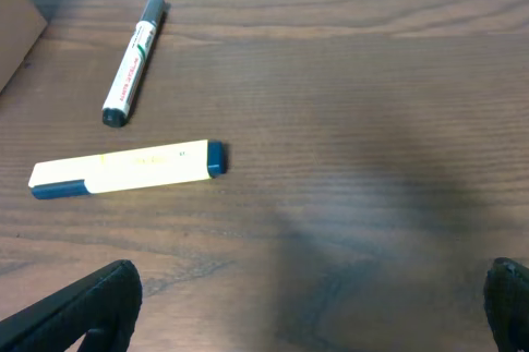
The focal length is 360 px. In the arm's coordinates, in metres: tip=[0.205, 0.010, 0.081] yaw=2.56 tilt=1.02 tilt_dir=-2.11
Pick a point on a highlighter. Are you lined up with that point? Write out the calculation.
Highlighter: pixel (129, 169)
Spot straight below the gripper: (320, 336)
Offset right in the image ≈ -0.115 m
Offset up in the image ≈ 0.088 m
Image right, in the arm's axes = (cos(yaw), sin(yaw)) = (cos(2.56), sin(2.56)) = (-0.836, 0.549)
Image up, in the arm's axes = (-sin(yaw), cos(yaw)) = (-0.549, -0.836)
Move = offset right * image right + offset up * image up = -0.115 * (-0.836, 0.549) + 0.088 * (-0.549, -0.836) = (0.048, -0.137) m
New position = tip + move = (0.205, 0.010) + (0.048, -0.137) = (0.253, -0.127) m
Distance to move = sqrt(0.048^2 + (-0.137)^2) = 0.145 m
Lined up (within 0.02 m)? 0.145 >= 0.02, so no
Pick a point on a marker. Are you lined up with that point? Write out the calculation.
Marker: pixel (134, 58)
Spot straight below the gripper: (320, 336)
Offset right in the image ≈ -0.140 m
Offset up in the image ≈ 0.187 m
Image right, in the arm's axes = (cos(yaw), sin(yaw)) = (cos(2.56), sin(2.56)) = (-0.836, 0.549)
Image up, in the arm's axes = (-sin(yaw), cos(yaw)) = (-0.549, -0.836)
Move = offset right * image right + offset up * image up = -0.140 * (-0.836, 0.549) + 0.187 * (-0.549, -0.836) = (0.014, -0.233) m
New position = tip + move = (0.205, 0.010) + (0.014, -0.233) = (0.219, -0.223) m
Distance to move = sqrt(0.014^2 + (-0.233)^2) = 0.233 m
Lined up (within 0.02 m)? 0.233 >= 0.02, so no
